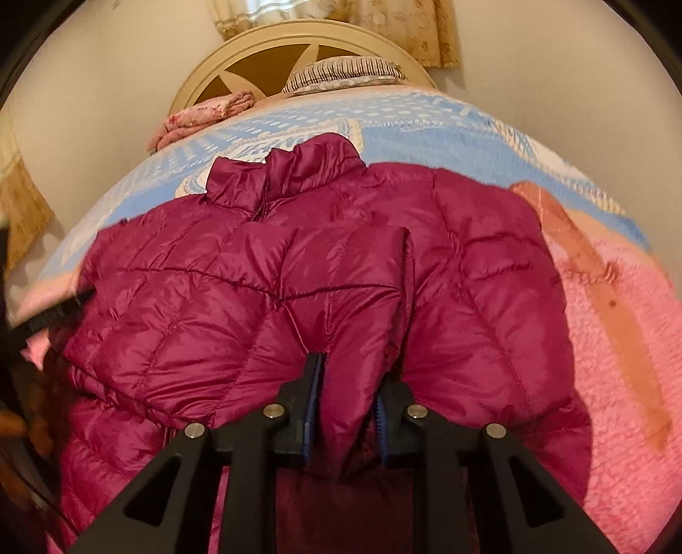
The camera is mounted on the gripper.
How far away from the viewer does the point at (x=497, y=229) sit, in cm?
Roughly 14.2 centimetres.
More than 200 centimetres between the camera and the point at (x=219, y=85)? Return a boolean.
False
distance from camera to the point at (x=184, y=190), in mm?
Roughly 369 millimetres.
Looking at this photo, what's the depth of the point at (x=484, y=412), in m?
Roughly 0.085 metres.
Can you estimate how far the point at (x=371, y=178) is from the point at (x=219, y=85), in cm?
Roughly 171.6 centimetres.
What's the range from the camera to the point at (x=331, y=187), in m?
Roughly 0.233 metres.
